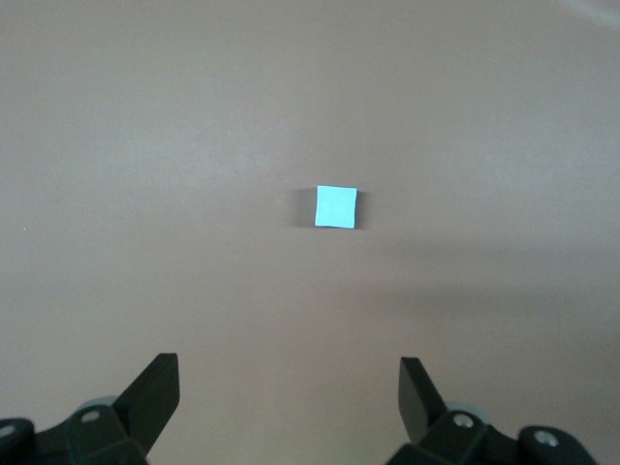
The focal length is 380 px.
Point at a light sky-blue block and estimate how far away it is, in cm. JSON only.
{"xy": [334, 201], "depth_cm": 56.3}
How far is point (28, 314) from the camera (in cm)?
64.9
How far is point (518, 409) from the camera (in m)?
0.66
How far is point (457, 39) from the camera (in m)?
0.59
